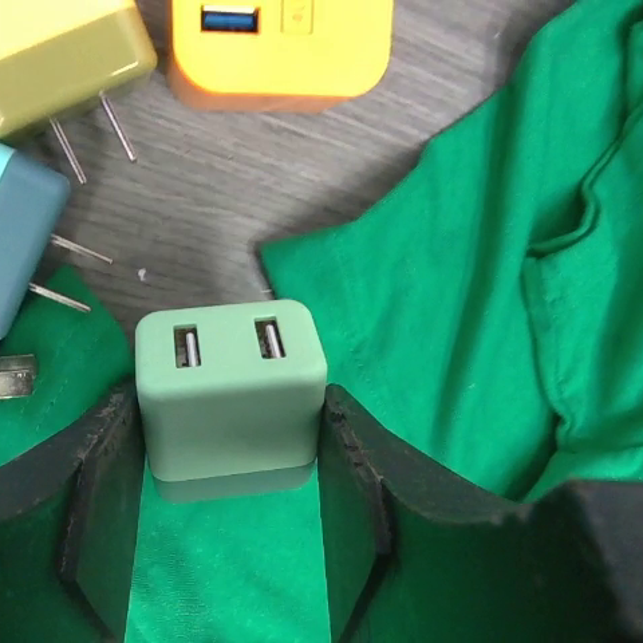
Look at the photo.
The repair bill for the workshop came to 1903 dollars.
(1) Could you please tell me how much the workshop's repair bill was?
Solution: 1903 dollars
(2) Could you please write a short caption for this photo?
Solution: Gripper holding a charger plug above green cloth
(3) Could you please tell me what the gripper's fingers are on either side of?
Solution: A pale green USB plug
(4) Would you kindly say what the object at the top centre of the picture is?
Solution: An orange-yellow USB charger
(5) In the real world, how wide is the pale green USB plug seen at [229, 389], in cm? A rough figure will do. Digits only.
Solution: 4
